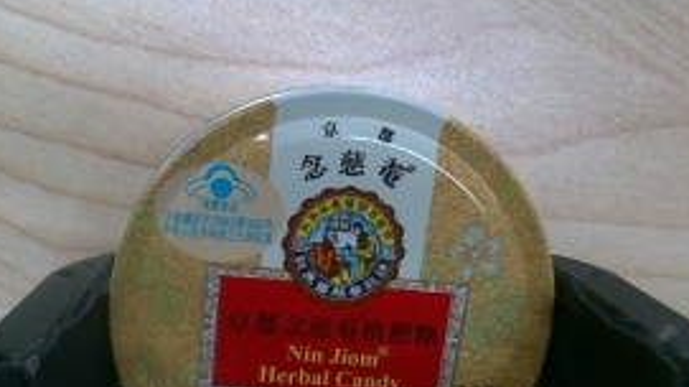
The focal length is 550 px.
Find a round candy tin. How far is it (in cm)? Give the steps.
Position in the image: (334, 278)
Endpoints: (113, 304), (550, 304)
Size in the image = 550 − 113 = 437 px
Real size ≈ 6.0 cm
Depth = focal length × real size / size in the image = 550 × 6.0 / 437 = 7.6 cm
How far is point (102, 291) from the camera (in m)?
0.078
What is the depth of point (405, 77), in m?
0.101
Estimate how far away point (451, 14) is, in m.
0.099
